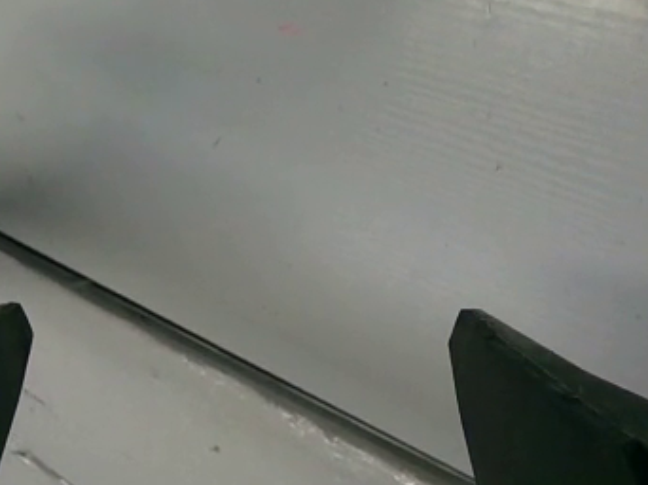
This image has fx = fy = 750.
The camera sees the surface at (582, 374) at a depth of 0.110 meters.
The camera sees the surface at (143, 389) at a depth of 0.435 meters.
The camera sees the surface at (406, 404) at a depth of 0.346 meters.
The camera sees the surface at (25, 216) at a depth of 0.476 meters.
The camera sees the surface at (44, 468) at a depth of 0.518 meters.
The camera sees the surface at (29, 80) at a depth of 0.446 meters.
